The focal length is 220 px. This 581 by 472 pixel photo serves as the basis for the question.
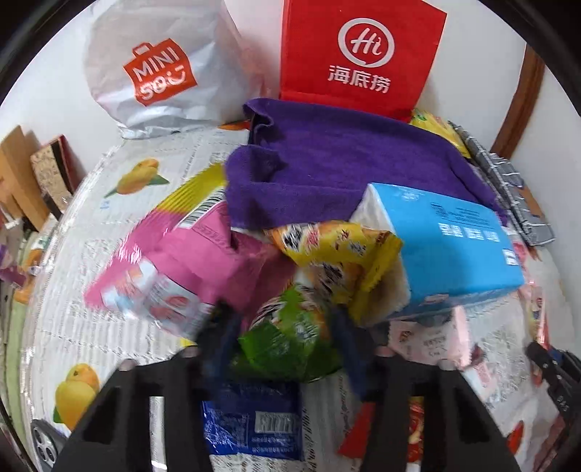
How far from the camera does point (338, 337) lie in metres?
0.091

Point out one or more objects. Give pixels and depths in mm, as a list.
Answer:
- green snack bag (287, 341): 95 mm
- purple towel (345, 159): 244 mm
- yellow bag (341, 254): 118 mm
- blue packet (254, 424): 88 mm
- pink bag (174, 268): 80 mm

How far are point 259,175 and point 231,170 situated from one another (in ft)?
0.100

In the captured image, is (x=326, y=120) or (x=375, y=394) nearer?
(x=375, y=394)

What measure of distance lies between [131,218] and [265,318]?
16.9cm

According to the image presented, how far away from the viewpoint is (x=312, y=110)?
273mm

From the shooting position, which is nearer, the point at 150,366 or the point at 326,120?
the point at 150,366

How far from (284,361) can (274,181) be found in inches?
6.37

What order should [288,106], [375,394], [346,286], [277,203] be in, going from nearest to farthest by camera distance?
1. [375,394]
2. [346,286]
3. [277,203]
4. [288,106]

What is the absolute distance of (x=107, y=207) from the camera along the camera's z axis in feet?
0.591

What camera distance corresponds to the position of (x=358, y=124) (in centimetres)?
28.6

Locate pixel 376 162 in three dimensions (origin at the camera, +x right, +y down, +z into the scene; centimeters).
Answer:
(11.5, -11.5, 25.2)

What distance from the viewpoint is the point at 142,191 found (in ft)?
0.638

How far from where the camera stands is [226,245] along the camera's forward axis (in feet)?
0.302

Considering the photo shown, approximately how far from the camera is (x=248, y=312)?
0.106 metres

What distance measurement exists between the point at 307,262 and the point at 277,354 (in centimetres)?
5.8

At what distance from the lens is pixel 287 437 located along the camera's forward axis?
87mm

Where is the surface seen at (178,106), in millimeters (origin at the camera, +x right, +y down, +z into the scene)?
(-148, -199, 230)
